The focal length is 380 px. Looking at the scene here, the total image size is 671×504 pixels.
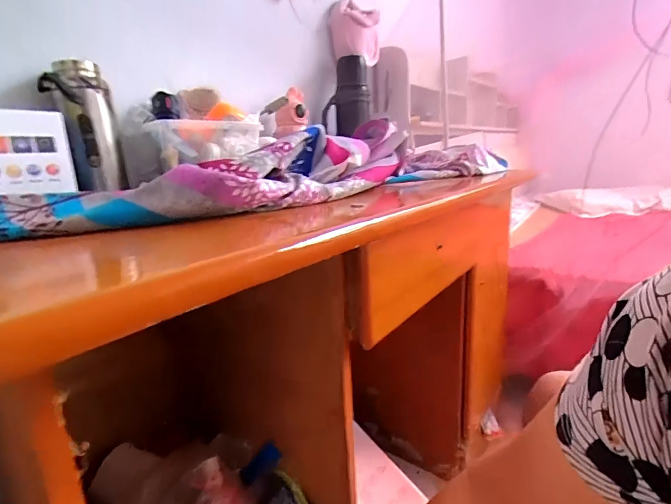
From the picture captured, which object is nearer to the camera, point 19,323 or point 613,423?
point 19,323

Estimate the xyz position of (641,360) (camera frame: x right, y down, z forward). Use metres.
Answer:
(0.160, 0.057, 0.204)

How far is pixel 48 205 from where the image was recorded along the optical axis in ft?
1.268

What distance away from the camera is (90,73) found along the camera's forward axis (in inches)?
22.13

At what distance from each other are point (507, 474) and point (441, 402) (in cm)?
81.3

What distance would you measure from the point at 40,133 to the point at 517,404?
120.7 cm

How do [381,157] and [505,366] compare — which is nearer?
[381,157]

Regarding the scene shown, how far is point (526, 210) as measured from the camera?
196.5 centimetres

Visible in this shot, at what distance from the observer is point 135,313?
191mm

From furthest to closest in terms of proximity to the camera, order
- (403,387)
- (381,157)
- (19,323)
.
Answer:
(403,387), (381,157), (19,323)

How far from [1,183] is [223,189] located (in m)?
0.286

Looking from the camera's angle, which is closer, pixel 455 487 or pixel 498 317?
pixel 455 487

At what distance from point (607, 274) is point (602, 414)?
1.811 metres

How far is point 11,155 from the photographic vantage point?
443 mm

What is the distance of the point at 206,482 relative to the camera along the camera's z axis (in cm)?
53.1

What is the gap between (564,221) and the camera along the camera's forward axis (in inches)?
68.62

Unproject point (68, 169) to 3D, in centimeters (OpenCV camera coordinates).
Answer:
(-35.4, -10.9, 49.9)

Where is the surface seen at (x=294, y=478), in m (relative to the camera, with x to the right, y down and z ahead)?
(-0.060, 0.333, 0.561)

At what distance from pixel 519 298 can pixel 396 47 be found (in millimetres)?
907

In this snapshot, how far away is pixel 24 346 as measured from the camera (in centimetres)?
15.8

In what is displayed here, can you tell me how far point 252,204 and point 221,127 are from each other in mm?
305

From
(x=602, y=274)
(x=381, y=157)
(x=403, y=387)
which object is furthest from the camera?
(x=602, y=274)

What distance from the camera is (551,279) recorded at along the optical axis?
1021mm
